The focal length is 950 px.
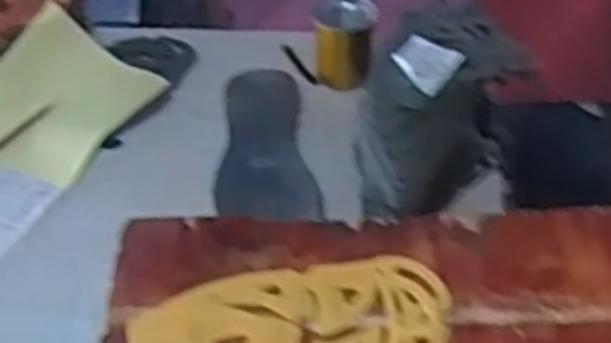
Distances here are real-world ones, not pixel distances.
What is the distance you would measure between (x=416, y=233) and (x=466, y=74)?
0.647 feet

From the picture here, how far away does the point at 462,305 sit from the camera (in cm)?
73.4

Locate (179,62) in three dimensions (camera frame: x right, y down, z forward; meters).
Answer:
(-0.163, -0.141, 1.220)

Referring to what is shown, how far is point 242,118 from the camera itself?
1.08 m

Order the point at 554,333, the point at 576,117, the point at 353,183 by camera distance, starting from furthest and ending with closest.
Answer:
the point at 576,117, the point at 353,183, the point at 554,333

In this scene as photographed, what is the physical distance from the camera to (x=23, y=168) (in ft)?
3.56

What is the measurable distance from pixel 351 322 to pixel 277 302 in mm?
61

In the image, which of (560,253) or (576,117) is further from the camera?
(576,117)

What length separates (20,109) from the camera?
3.590ft

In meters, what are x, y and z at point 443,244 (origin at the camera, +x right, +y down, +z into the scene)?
(0.110, 0.059, 0.785)

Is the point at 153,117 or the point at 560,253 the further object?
the point at 153,117

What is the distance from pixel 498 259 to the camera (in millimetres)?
773

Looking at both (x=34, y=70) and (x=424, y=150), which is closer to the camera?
(x=424, y=150)

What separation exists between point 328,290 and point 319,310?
2.0cm

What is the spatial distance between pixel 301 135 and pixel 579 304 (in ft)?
1.53

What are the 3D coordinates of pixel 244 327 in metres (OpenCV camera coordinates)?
(-0.047, 0.119, 0.722)

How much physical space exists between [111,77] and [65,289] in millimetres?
303

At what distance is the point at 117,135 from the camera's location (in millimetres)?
1090

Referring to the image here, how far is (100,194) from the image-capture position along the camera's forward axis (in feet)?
3.35

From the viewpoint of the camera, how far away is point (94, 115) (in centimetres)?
112.9

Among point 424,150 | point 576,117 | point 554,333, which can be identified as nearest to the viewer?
point 554,333

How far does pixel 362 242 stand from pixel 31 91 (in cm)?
51.7

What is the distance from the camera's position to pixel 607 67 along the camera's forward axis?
76.75 inches
